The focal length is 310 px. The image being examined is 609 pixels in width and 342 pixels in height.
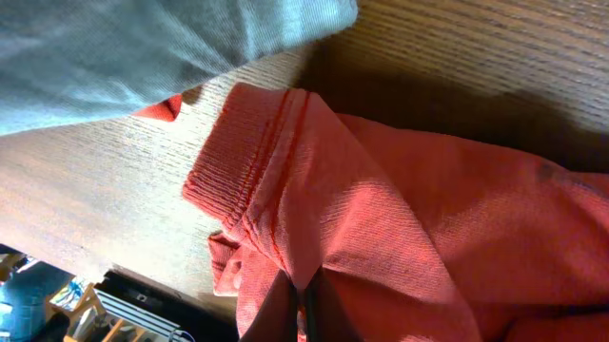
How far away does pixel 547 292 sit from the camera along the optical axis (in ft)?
0.357

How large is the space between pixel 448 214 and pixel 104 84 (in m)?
0.110

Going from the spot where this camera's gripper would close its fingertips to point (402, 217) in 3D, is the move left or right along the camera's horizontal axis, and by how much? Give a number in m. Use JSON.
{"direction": "right", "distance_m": 0.032}

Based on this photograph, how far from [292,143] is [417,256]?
0.055 metres

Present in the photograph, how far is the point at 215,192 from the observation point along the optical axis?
90 millimetres

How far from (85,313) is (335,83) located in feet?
7.994

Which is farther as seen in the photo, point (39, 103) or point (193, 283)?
point (193, 283)

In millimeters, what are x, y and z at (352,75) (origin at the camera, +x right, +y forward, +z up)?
(17, 111, 35)

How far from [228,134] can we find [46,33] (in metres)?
0.046

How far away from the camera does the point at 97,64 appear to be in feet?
0.237

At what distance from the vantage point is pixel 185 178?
18.0 cm

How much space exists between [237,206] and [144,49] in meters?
0.047

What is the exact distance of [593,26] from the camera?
3.24 inches

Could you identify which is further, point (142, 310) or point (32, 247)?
point (32, 247)

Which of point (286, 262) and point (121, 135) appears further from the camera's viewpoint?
point (121, 135)

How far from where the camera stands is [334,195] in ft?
0.305

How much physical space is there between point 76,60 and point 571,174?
0.144m

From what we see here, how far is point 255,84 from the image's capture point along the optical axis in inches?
4.99

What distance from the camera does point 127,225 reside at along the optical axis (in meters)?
0.242

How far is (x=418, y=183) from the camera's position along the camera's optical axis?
10.8cm

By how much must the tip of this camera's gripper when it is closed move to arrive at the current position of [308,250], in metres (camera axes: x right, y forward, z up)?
(0.002, -0.006, 0.011)

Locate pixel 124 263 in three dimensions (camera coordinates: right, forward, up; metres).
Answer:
(-0.175, 0.295, -0.089)

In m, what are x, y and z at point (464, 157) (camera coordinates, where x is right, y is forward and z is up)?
(0.055, 0.107, 0.005)

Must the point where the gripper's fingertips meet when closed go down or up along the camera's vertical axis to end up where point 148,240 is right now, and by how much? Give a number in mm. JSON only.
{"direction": "down", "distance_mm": 22}

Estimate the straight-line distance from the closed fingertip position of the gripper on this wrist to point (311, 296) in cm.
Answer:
2.3

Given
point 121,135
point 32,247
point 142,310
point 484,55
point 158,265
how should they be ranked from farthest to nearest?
1. point 32,247
2. point 142,310
3. point 158,265
4. point 121,135
5. point 484,55

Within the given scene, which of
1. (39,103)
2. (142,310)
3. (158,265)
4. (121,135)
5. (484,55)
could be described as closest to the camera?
(39,103)
